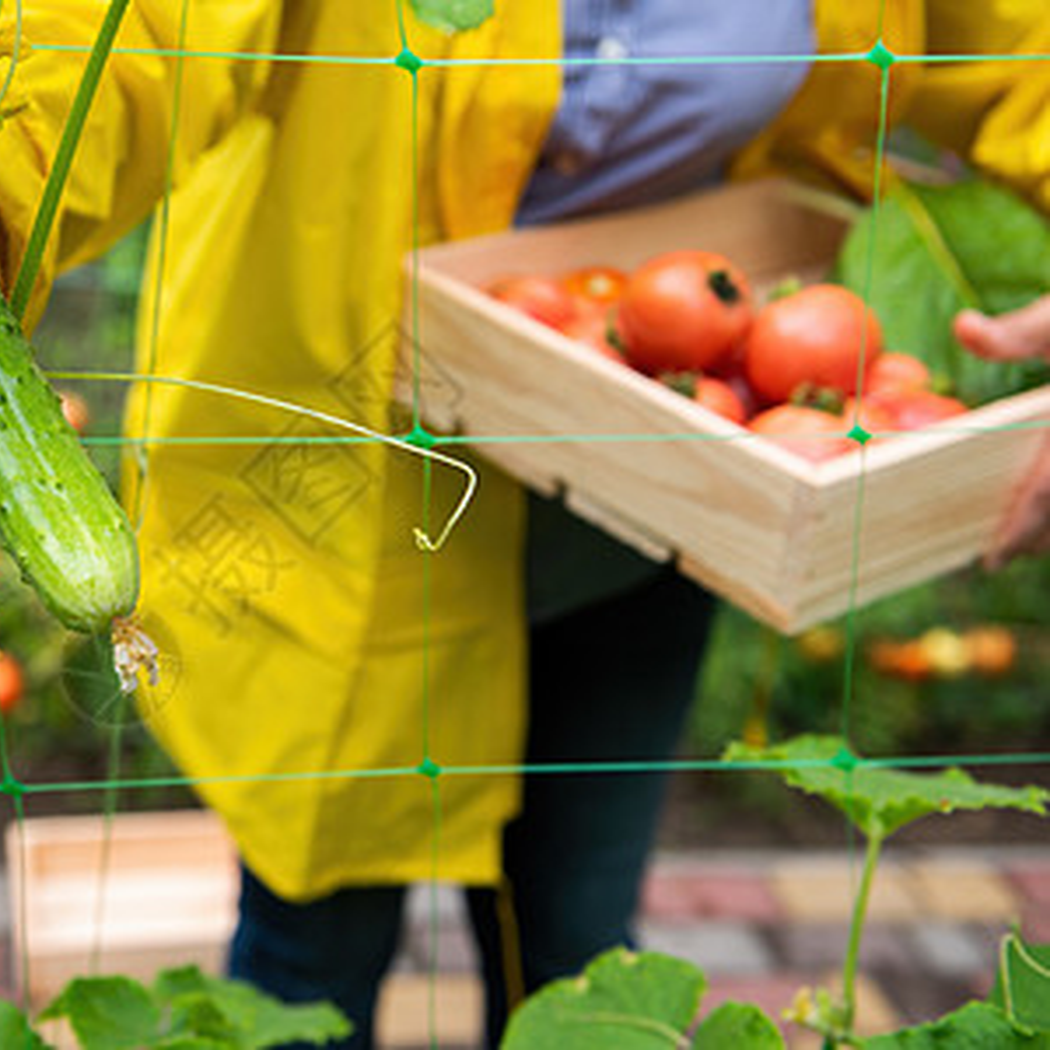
(1) What's the camera's distance to the red tomato at x=684, y=313? Round it.
Solution: 128 cm
(2) Find the distance between the red tomato at x=684, y=313 and the spot at x=197, y=498. Round it.
Solution: 27 cm
(3) From the camera's point of view, is the spot at x=197, y=498 or the spot at x=628, y=740 farther away?
Solution: the spot at x=628, y=740
(4) Tell me how far into the scene the spot at x=547, y=253 sits, measured from the camera. Round it.
Solution: 133 cm
(5) please estimate depth for the spot at x=1030, y=197
Round it.
Solution: 136 cm
